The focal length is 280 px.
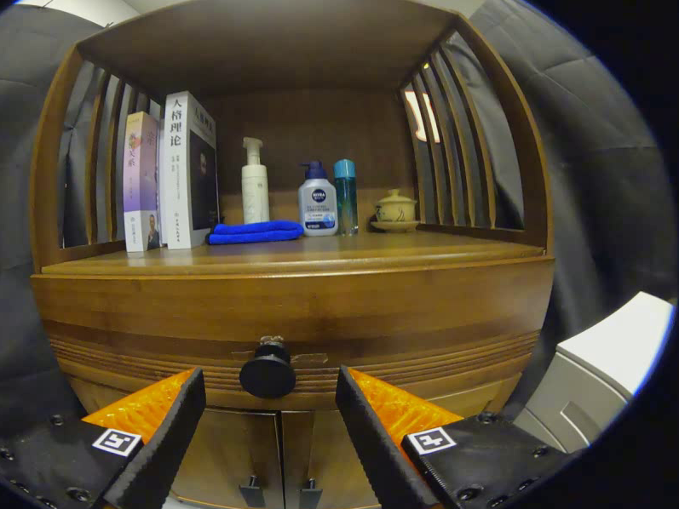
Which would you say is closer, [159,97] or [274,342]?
[274,342]

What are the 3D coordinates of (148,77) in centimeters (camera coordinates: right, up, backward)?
(-31.9, 38.9, -32.1)

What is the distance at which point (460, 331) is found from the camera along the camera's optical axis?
22.5 cm

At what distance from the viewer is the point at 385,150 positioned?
550mm

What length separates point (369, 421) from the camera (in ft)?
0.294

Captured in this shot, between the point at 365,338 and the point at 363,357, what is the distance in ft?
0.066

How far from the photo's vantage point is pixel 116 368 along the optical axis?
184 mm

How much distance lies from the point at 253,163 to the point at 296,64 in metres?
0.250

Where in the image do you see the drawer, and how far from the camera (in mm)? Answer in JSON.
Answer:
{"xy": [294, 332], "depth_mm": 205}

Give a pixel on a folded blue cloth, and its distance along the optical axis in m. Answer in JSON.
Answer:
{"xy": [256, 233], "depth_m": 0.376}

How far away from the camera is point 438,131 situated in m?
0.421

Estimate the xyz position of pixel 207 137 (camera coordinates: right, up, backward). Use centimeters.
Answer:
(-21.4, 23.7, -40.2)

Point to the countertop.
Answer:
(285,253)

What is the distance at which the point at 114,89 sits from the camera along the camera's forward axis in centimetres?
26.2

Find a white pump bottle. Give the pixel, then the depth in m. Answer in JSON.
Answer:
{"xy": [255, 183], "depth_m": 0.423}

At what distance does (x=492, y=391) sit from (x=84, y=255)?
52.2 cm

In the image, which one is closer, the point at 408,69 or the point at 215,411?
the point at 215,411

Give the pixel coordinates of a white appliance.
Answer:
(609, 370)

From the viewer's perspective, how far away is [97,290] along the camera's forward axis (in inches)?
6.93

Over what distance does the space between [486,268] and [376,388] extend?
0.523 feet

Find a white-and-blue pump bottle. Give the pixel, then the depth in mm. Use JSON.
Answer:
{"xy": [317, 200], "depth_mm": 436}

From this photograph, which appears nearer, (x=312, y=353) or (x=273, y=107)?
(x=312, y=353)

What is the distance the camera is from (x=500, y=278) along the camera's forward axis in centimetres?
22.4
